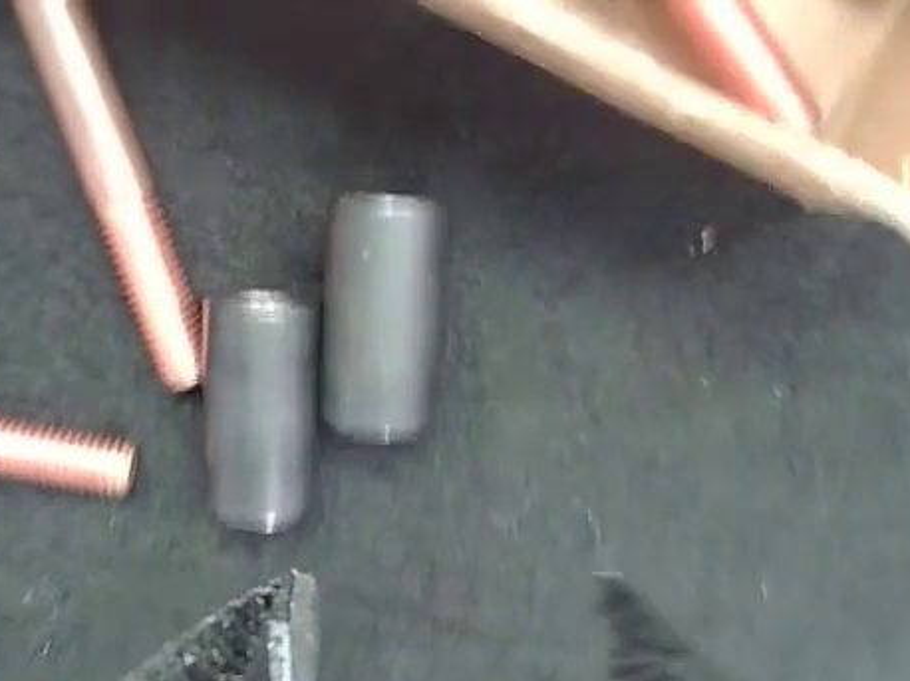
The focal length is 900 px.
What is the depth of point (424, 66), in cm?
13.8
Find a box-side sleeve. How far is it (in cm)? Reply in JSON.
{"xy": [378, 316], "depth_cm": 14.1}
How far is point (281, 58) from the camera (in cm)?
13.8
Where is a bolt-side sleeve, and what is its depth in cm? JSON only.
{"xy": [259, 408], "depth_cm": 14.3}
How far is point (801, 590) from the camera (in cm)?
16.3
